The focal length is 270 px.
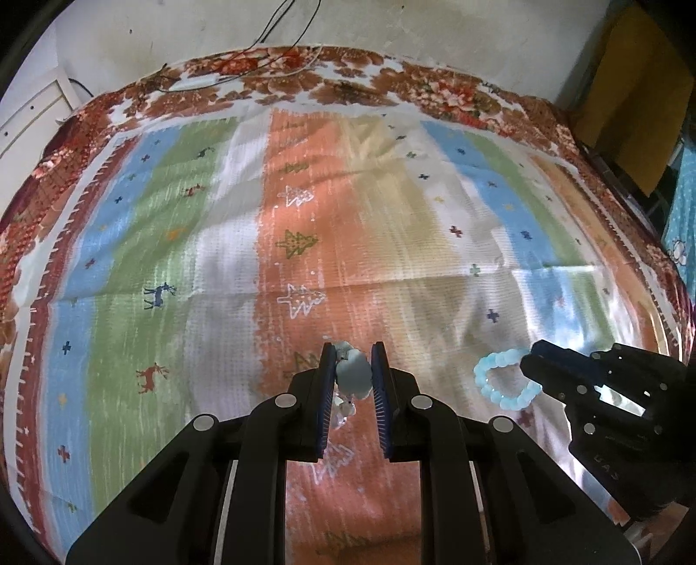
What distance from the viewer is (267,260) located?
249mm

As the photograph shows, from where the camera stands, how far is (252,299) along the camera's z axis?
0.226m

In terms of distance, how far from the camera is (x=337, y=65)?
560mm

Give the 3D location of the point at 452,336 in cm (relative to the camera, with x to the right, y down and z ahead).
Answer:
(9.3, 4.6, 23.5)

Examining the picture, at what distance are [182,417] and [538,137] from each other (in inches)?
43.48

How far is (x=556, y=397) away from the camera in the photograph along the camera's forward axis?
112mm

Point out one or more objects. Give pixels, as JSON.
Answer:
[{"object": "blue bracelet", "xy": [500, 378]}]

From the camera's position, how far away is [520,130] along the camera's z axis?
638 millimetres

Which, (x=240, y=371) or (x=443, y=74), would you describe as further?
(x=443, y=74)

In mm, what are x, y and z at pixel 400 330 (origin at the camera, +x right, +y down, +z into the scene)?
(42, 39, 231)

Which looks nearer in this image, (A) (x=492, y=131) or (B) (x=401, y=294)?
(B) (x=401, y=294)

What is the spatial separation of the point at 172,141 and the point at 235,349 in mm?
414

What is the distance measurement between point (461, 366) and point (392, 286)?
10.0cm

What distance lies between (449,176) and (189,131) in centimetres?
46.8

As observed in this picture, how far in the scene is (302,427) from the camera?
0.232ft

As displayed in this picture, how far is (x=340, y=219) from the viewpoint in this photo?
29.2 centimetres

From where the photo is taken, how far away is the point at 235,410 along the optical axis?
0.564ft
